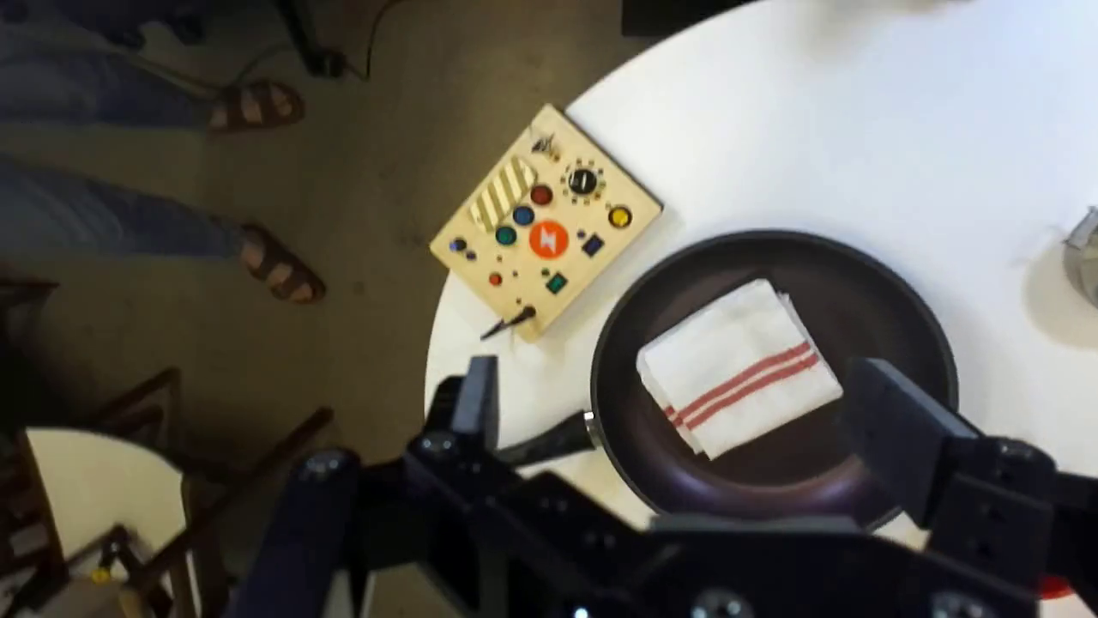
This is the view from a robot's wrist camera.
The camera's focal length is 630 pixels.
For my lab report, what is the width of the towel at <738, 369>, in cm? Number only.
15.7
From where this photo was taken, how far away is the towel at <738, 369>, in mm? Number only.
601
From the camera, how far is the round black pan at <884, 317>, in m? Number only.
0.575
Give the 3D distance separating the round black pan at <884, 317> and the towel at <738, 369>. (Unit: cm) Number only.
13.8
